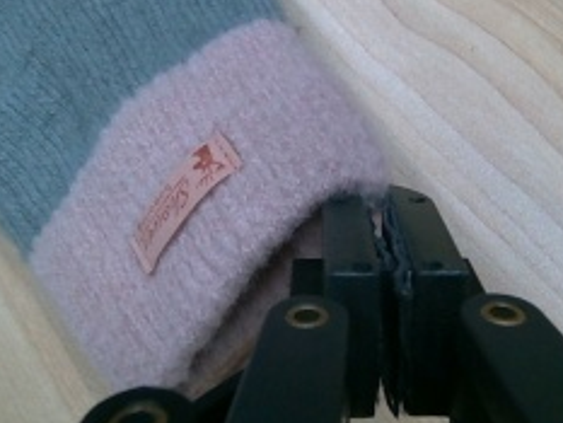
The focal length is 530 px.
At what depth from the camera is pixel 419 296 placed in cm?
7.4

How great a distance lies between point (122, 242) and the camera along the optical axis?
0.12 metres

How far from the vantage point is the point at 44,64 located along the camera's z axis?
0.496 ft

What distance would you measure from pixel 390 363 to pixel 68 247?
81 millimetres

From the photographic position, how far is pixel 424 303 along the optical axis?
0.243 feet

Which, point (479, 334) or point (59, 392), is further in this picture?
point (59, 392)

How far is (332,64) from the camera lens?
164mm

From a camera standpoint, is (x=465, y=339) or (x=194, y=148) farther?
(x=194, y=148)

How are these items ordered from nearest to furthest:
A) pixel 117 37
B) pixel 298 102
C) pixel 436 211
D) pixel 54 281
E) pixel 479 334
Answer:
pixel 479 334
pixel 436 211
pixel 298 102
pixel 54 281
pixel 117 37

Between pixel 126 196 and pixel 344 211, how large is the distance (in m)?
0.07

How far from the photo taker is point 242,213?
0.10m

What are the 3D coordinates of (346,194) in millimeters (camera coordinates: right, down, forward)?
(13, -3, 105)

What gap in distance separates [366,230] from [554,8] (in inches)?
4.93

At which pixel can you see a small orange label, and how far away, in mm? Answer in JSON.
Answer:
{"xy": [184, 201], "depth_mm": 124}

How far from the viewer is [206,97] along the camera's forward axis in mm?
140

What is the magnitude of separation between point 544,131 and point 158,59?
0.380ft

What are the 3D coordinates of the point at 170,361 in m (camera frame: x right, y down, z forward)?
(-0.021, 0.029, 0.105)

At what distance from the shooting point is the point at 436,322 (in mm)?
74
